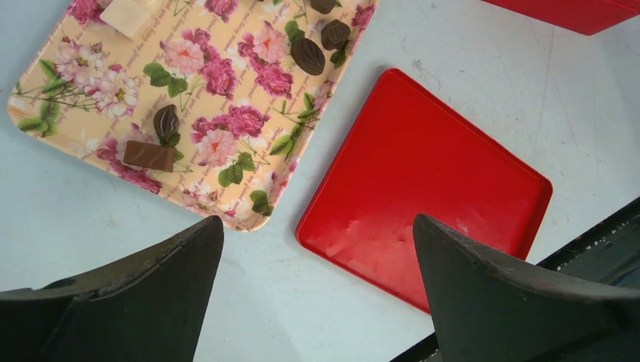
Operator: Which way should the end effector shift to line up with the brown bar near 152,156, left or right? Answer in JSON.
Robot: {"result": "left"}
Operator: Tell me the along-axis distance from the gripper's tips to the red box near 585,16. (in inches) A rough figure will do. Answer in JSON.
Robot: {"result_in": 12}
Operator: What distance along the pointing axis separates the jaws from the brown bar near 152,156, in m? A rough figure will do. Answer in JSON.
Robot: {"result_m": 0.10}
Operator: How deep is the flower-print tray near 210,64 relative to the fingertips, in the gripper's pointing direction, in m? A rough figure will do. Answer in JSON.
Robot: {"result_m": 0.18}
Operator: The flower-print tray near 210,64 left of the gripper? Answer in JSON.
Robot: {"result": true}
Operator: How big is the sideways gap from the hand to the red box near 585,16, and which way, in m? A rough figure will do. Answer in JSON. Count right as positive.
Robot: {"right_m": 0.31}
